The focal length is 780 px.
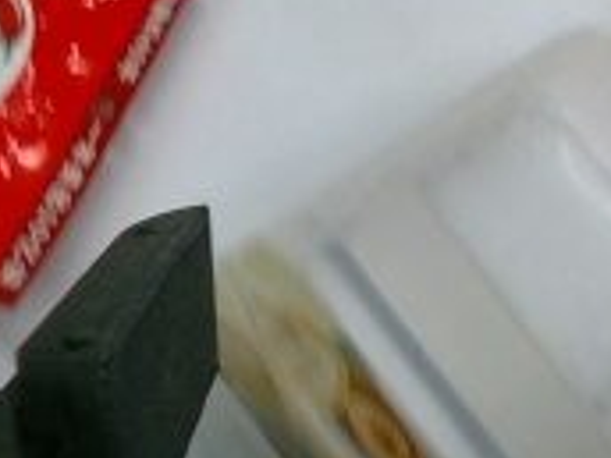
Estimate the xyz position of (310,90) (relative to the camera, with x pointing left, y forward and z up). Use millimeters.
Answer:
(-3, 323, 58)

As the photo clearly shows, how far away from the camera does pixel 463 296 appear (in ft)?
1.017

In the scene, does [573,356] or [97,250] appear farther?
[573,356]

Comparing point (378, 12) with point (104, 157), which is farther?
point (378, 12)

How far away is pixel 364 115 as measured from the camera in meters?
0.326

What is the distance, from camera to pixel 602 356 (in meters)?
0.317

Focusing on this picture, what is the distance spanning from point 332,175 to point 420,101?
5.8cm

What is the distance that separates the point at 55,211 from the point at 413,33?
17.6cm

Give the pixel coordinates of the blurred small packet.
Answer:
(378, 438)

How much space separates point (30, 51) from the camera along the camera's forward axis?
28.9 cm

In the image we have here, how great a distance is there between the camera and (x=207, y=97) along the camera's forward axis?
0.310 metres

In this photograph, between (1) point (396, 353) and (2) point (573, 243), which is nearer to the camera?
(1) point (396, 353)

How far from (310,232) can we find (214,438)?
84 millimetres

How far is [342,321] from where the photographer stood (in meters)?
0.294

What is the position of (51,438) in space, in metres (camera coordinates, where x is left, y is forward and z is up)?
(0.022, 0.070, -0.018)

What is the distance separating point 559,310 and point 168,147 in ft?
0.568

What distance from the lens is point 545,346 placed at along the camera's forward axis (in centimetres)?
31.2

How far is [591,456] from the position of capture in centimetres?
29.9
